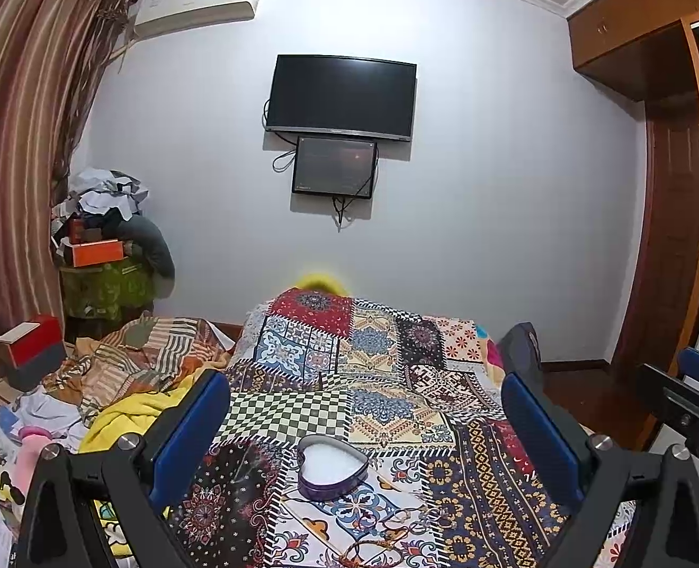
Q1. If you stretched a string from the wall TV at x=340, y=96 straight to the patterned patchwork cloth at x=476, y=495, how long would it be?
A. 5.4 ft B. 10.7 ft
A1. A. 5.4 ft

Q2. the depth at the heart-shaped purple box at x=332, y=469?
A. 1.3 ft B. 1.9 ft
A2. A. 1.3 ft

Q3. what is the distance from camera to point x=573, y=237 minus the distance to the patterned patchwork cloth at x=476, y=495
A. 2.6 ft B. 4.2 ft
A3. B. 4.2 ft

Q4. If you stretched a string from the heart-shaped purple box at x=332, y=469 straight to point x=561, y=112, how long would it be?
A. 14.2 ft B. 1.7 ft C. 6.9 ft D. 3.4 ft
A4. C. 6.9 ft

Q5. How far away does the yellow blanket at x=116, y=416 sit from the point where this was shot?
A. 1.5 ft B. 0.7 ft
A5. A. 1.5 ft

Q6. the depth at the wall TV at x=340, y=96?
A. 2.5 ft B. 8.6 ft C. 4.7 ft
A6. C. 4.7 ft

Q7. What's the length of the vector from the yellow blanket at x=116, y=416 to point x=166, y=276?
A. 7.6 ft B. 4.6 ft
A7. B. 4.6 ft

